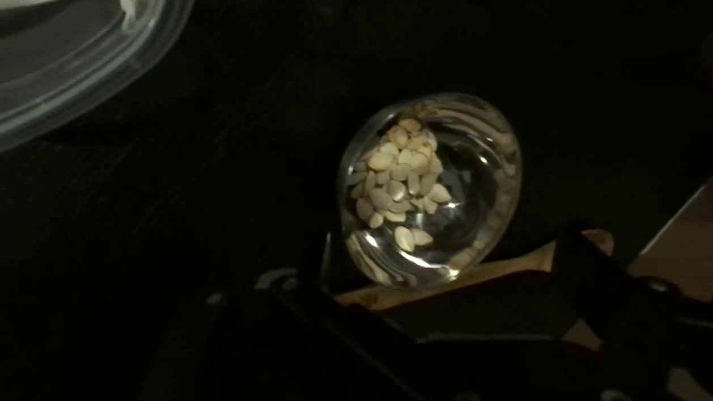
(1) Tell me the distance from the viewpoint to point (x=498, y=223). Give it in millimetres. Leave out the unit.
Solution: 264
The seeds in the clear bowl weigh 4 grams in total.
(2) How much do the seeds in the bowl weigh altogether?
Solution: 4 grams
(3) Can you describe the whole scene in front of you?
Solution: The view is dim, with a dark surface filling most of it. A clear bowl with a pile of pale, flat seeds is near the middle, and a wooden utensil lies partly hidden behind the dark gripper. The rim of a clear container shows in the upper left corner.
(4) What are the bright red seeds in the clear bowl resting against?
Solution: The seeds in the bowl are pale cream, not bright red.
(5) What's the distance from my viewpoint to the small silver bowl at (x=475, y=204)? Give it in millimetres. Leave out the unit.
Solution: 273
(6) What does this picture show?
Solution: A clear bowl holding pale seeds sits on a dark surface, with a wooden utensil beside it and part of a clear container in the corner.
